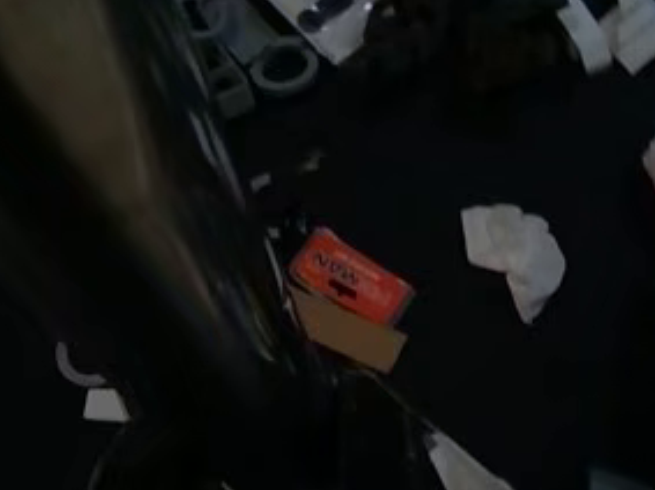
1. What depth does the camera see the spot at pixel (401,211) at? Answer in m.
0.676 metres.
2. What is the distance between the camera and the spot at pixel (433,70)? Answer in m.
0.716 metres.
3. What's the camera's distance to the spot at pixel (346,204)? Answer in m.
0.682 metres.
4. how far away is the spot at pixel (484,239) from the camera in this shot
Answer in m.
0.657 metres.
